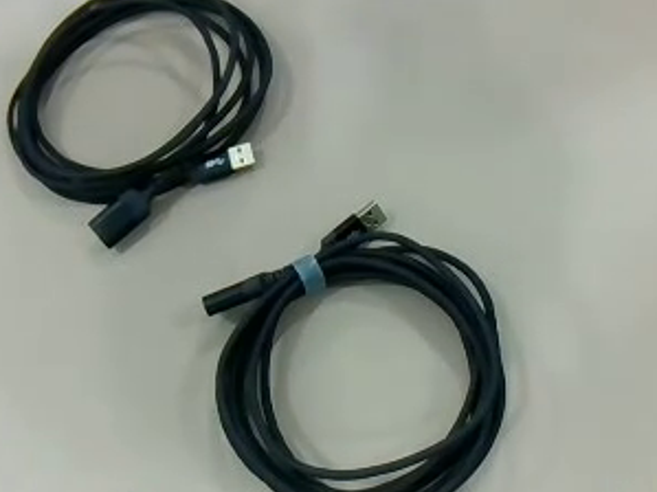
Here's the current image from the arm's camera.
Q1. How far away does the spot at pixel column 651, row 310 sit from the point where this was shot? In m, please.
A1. About 0.355 metres

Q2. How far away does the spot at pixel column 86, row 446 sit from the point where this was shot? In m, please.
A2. About 0.372 metres

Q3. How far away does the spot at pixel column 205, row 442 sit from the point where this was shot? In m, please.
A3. About 0.364 metres

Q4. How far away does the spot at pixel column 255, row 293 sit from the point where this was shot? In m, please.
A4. About 0.374 metres

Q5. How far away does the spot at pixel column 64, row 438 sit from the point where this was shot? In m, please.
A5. About 0.376 metres

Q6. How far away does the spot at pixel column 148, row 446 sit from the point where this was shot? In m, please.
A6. About 0.368 metres

